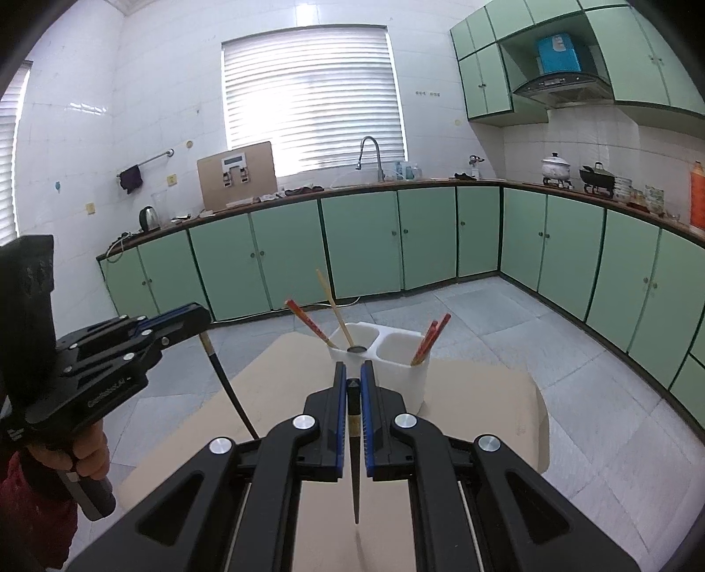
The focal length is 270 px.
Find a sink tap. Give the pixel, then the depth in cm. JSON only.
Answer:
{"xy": [380, 168], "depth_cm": 191.3}

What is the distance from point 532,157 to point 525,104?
581 mm

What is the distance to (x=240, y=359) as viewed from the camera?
1416mm

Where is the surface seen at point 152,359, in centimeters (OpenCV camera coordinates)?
(-10.9, 3.3, 11.6)

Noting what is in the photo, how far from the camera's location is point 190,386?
48.48 inches

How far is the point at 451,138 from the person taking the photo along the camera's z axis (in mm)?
2023

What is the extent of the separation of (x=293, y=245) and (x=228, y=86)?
60.65 inches

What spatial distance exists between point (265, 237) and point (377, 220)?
2.329 ft

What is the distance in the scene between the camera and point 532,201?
144.8 cm

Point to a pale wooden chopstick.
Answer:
(335, 308)

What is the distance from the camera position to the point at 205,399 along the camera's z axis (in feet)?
3.730

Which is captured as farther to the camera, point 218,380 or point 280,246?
point 280,246

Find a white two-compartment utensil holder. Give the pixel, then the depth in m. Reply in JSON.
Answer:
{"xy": [399, 352], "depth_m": 0.397}

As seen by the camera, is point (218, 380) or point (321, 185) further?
point (321, 185)

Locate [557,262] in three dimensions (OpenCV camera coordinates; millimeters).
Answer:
(1304, -238, 1349)

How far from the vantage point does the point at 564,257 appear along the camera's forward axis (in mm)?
1279

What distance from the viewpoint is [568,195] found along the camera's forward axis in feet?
3.666

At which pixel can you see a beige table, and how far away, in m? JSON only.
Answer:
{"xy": [273, 387], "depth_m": 0.495}

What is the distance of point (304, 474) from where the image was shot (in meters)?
0.065

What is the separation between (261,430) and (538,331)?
1535mm

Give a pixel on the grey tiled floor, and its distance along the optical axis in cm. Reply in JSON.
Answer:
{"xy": [507, 326], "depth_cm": 139.9}

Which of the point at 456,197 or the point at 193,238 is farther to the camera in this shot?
the point at 456,197

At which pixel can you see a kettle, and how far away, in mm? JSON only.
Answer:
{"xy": [149, 218], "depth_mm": 1601}
